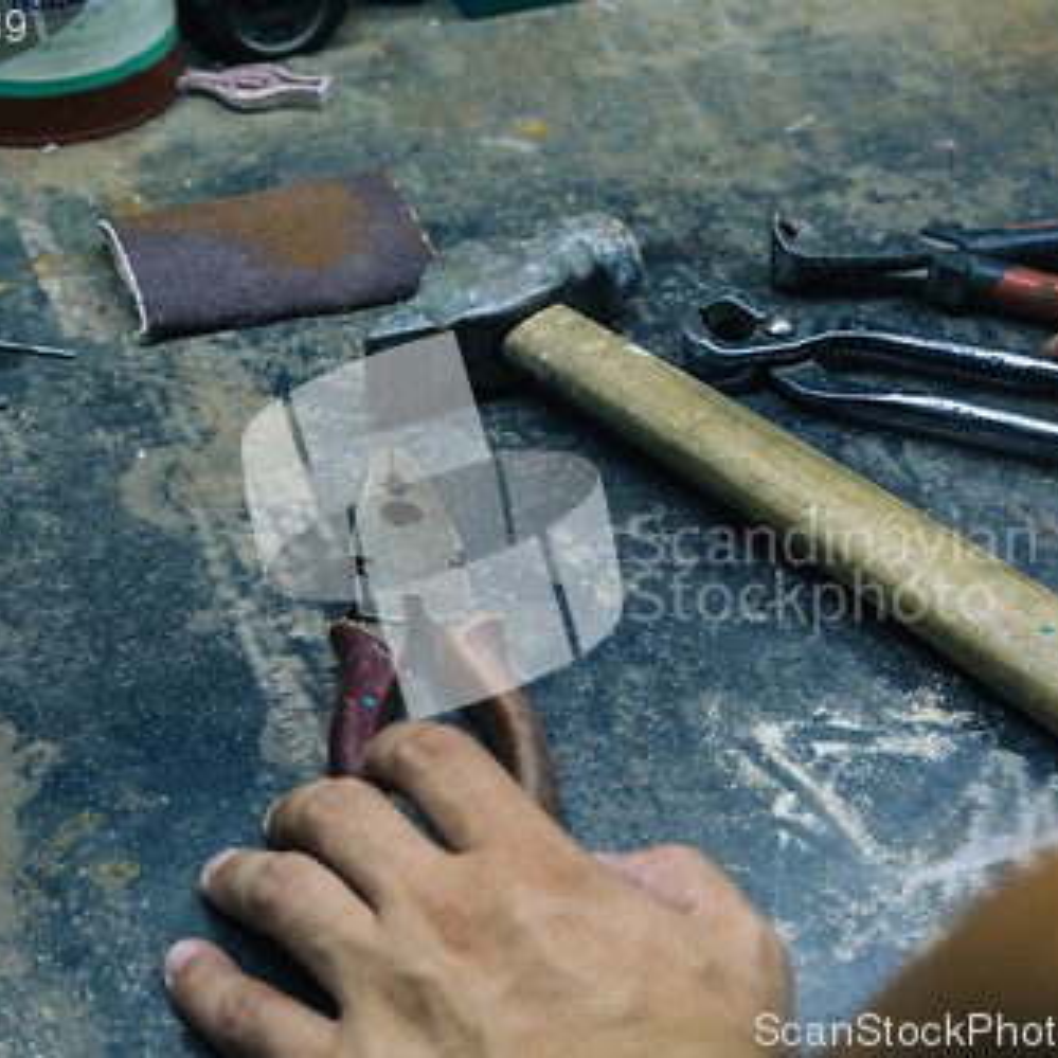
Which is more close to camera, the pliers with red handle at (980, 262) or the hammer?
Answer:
the hammer
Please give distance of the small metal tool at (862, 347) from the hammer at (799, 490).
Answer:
9.4 cm
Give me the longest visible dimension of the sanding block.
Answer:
11.2 cm
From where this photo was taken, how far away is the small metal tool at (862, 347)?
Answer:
64.0 cm
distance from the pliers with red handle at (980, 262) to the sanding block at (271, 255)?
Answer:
25.9 cm
